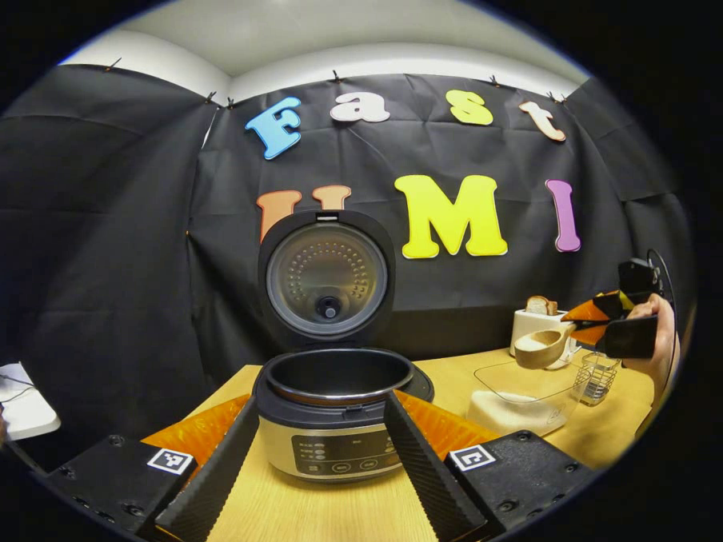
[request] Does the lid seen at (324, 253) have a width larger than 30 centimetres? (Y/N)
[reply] N
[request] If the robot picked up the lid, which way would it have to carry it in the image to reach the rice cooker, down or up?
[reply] down
